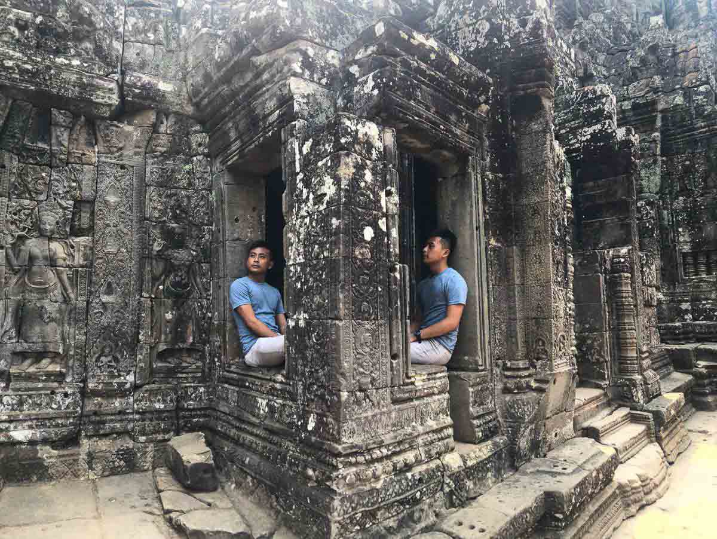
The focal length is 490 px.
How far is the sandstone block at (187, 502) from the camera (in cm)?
341.2
